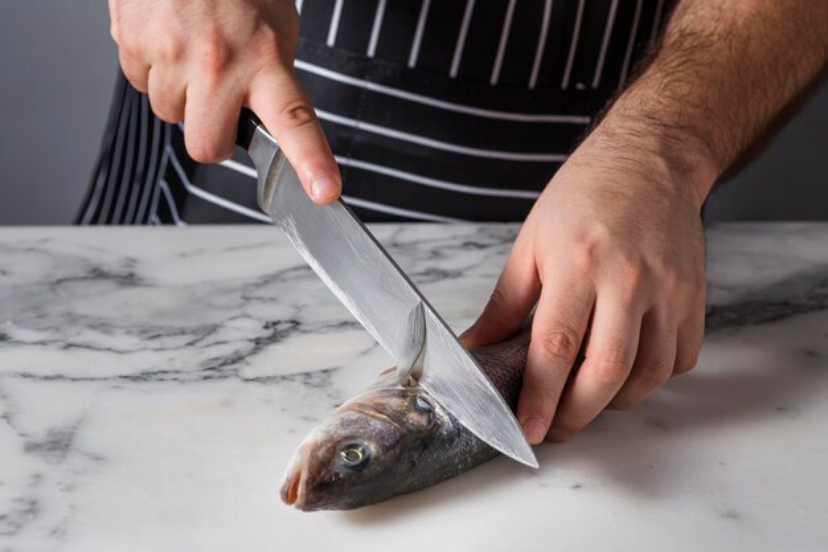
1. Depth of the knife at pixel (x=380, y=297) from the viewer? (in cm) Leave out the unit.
89.9
